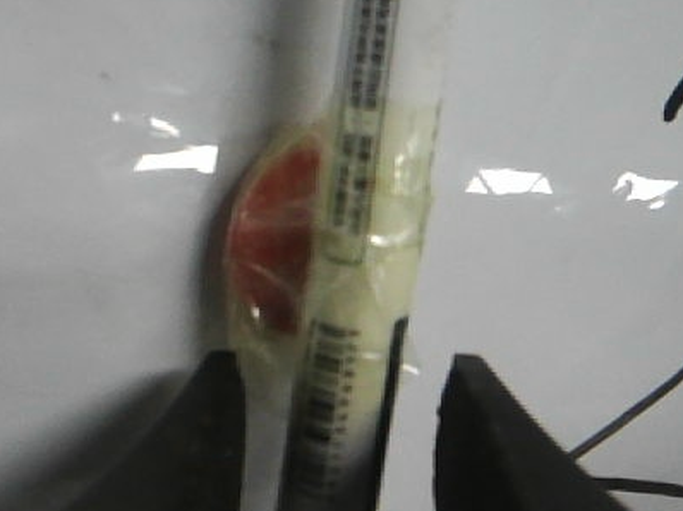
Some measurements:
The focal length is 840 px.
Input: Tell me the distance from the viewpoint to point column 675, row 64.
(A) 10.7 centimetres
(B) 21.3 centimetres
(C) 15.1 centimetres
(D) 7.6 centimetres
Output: C
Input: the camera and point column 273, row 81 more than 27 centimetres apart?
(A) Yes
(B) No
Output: B
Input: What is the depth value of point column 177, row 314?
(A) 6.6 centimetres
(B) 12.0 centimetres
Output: B
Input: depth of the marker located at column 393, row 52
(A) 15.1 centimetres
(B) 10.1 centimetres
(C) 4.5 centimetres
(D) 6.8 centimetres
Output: B
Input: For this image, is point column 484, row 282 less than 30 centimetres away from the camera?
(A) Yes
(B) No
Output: A
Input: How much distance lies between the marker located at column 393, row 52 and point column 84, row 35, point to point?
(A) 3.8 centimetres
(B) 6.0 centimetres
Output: A
